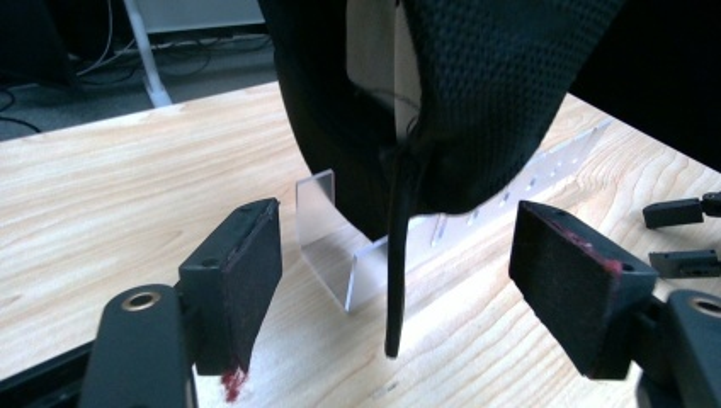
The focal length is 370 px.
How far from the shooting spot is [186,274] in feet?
0.227

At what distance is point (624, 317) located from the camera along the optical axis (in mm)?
69

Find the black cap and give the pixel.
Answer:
[441,102]

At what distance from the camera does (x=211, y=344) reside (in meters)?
0.073
